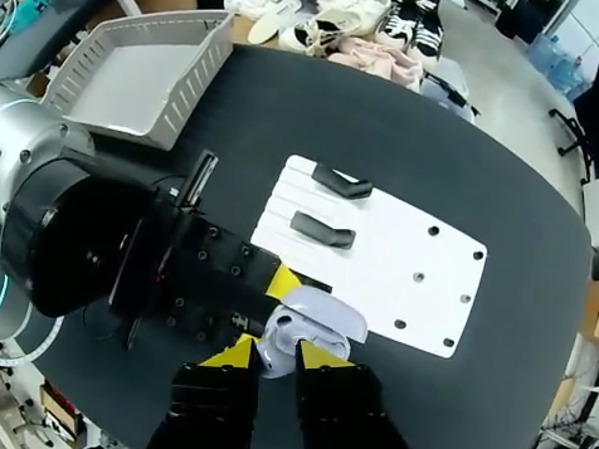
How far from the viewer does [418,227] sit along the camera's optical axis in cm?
30.8

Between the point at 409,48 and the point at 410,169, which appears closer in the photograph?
the point at 410,169

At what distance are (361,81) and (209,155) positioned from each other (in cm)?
32.4

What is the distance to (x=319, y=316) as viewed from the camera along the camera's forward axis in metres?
0.125

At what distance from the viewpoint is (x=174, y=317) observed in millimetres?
135

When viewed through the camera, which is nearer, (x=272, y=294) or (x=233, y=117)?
(x=272, y=294)

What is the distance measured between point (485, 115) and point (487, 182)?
4.652 feet

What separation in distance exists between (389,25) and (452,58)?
3.879ft

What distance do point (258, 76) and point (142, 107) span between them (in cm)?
19.7

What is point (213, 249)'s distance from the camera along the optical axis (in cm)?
13.8

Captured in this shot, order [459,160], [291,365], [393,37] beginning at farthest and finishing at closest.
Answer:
[393,37], [459,160], [291,365]

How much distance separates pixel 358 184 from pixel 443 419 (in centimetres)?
35.8

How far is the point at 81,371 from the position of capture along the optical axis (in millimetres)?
268

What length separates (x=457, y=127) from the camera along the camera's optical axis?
349mm

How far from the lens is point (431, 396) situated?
0.901ft

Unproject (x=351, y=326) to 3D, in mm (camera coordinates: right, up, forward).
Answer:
(27, -50, 124)

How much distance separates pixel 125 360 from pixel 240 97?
1.369 feet

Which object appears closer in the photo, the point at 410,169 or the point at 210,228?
the point at 210,228

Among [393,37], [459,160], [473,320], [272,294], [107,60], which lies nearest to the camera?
[272,294]

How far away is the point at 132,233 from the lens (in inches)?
4.87

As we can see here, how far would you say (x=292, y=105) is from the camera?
0.349 meters

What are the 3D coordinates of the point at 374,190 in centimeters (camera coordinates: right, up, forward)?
(9.2, 4.2, 31.6)

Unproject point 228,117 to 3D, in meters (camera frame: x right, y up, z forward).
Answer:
(-0.098, 0.153, 0.345)
